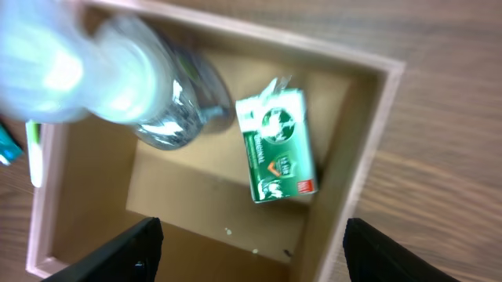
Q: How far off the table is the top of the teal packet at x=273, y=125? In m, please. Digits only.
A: 0.031
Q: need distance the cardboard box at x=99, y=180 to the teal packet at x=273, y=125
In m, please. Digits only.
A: 0.154
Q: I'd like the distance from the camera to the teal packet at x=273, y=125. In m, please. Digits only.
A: 0.208
